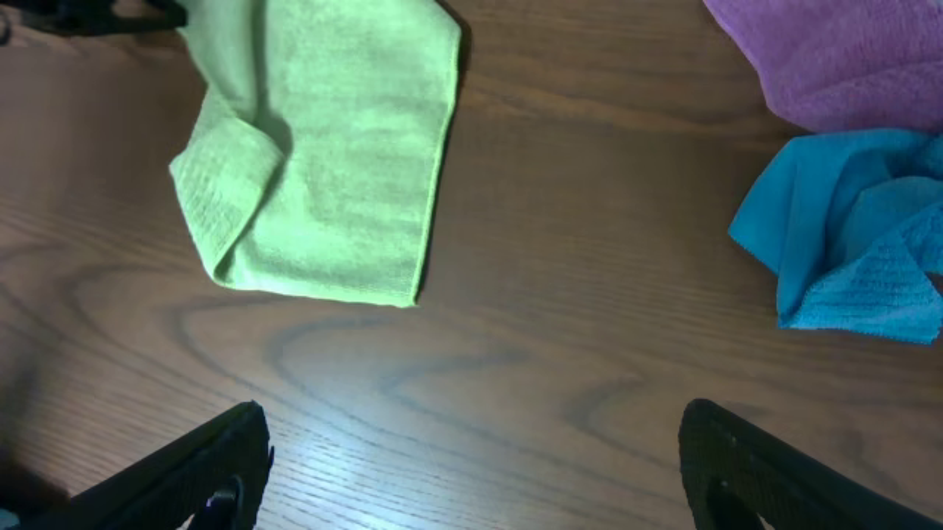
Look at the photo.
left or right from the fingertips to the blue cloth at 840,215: Right.
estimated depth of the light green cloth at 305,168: 0.397 m.
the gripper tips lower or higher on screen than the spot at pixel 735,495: Higher.
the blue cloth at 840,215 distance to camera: 0.287 m.
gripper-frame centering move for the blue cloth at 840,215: 0.225 m right and 0.022 m down.
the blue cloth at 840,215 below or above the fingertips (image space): Above.
